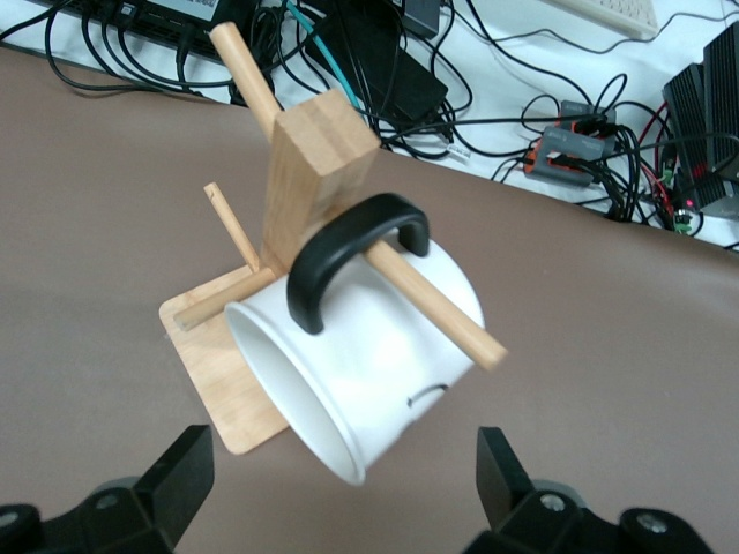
Could you check which is nearer to the camera, the surface at [495, 291] or the surface at [102, 384]?
surface at [102, 384]
How far is the surface at [504, 276] from me, looking through this camera? (in centimetres) Digits only.
55.1
Is the surface at [666, 245] further away from the camera than the surface at [216, 364]?
Yep
For this image, determine the depth of the surface at [681, 359]. (in centimetres) Digits only.
58.0
Tell me the distance between the camera and the surface at [187, 362]. (in centimetres) Digits only.
41.8
dist the surface at [504, 276] to the surface at [495, 291]? (in centimetres) Digits only.
2.5
For the log: distance between the surface at [681, 359] and the surface at [666, 245]? (in centimetres) Digits only.
16.6
